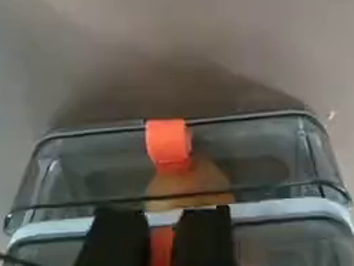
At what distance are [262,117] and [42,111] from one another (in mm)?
95

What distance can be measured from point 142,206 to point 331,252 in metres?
0.067

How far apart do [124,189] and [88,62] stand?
53 millimetres

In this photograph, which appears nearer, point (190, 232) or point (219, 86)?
point (190, 232)

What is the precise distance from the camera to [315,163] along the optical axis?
20.3cm

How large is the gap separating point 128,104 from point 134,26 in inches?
1.53

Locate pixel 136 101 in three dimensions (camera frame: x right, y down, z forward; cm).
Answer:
(-1.7, -1.4, 22.9)

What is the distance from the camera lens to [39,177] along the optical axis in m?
0.220

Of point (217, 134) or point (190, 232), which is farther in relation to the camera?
point (217, 134)

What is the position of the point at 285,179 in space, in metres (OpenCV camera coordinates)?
(0.040, 0.017, 0.198)

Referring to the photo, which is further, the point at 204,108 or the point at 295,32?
the point at 204,108

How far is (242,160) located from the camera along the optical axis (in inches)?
8.23

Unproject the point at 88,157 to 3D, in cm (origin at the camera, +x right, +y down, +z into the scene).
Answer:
(-3.6, 1.0, 22.3)

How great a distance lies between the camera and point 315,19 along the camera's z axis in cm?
19.9

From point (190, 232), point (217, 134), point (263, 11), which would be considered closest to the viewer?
point (190, 232)

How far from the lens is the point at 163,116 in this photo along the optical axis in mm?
235

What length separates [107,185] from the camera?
0.209 meters

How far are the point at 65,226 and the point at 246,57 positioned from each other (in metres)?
0.094

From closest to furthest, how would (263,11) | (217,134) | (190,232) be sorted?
(190,232) < (263,11) < (217,134)

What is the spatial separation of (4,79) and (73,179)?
52mm

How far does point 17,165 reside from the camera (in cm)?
25.8

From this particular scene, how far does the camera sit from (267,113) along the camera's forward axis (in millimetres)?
225

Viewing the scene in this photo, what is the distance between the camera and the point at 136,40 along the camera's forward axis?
208 millimetres
